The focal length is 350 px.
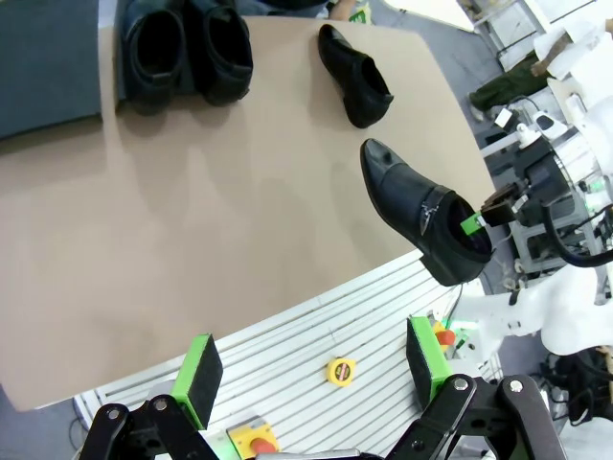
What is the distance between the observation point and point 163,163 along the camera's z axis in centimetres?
50.4

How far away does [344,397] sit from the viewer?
0.706m

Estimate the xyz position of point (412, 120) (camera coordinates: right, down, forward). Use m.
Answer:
(0.257, -0.285, 0.801)

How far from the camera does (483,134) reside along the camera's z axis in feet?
8.563

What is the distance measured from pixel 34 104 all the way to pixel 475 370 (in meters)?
1.153

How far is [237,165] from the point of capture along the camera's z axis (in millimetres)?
562

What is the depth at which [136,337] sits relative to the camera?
0.431m

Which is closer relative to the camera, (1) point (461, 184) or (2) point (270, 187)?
(2) point (270, 187)

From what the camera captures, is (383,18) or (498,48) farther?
(498,48)

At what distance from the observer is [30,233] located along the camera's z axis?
15.14 inches

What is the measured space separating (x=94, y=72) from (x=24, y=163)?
175 millimetres

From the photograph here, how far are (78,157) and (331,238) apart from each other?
0.447 m

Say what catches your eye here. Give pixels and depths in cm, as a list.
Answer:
- held shoe (416,211): 47.9 cm

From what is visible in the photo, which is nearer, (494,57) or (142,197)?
(142,197)

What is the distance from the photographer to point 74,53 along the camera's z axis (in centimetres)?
37.7

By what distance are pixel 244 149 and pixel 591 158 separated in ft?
1.760

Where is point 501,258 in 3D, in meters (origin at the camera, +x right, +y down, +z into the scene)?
(1.472, 0.171, 2.371)

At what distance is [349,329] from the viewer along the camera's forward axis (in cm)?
75.0
